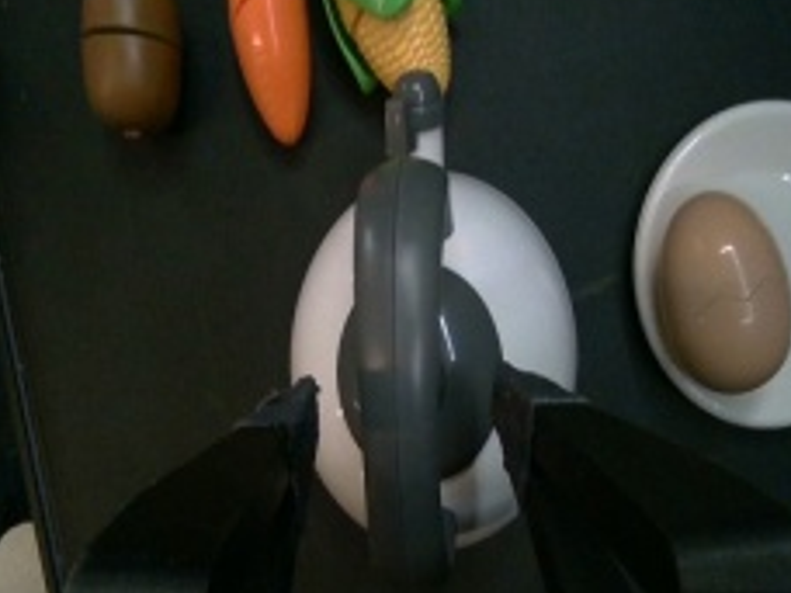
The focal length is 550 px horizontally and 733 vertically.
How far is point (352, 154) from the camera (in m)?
0.23
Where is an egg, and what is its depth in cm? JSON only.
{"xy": [740, 268], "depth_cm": 17.8}
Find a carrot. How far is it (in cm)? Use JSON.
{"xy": [275, 46], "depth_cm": 20.3}
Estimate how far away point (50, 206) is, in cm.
24.5
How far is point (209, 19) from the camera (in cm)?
23.5
